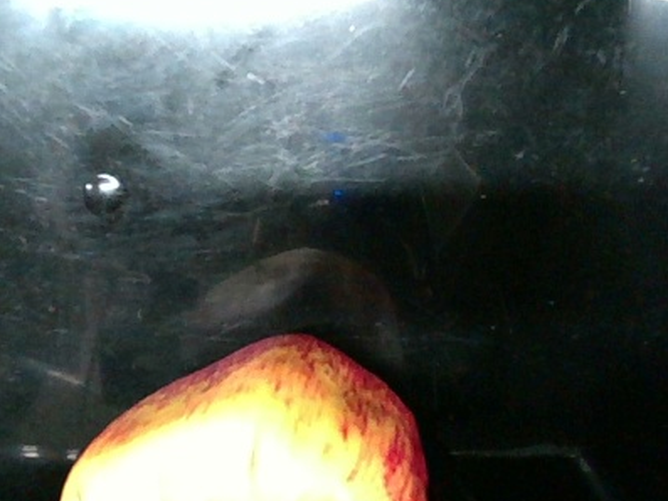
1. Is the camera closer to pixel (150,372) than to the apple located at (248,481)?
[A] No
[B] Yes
[A] No
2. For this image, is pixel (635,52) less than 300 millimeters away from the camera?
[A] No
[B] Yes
[B] Yes
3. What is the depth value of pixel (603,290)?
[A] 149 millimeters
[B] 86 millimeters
[A] 149 millimeters
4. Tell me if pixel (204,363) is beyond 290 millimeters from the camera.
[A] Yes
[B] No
[B] No
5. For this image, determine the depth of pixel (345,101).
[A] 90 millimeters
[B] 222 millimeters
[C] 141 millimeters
[C] 141 millimeters
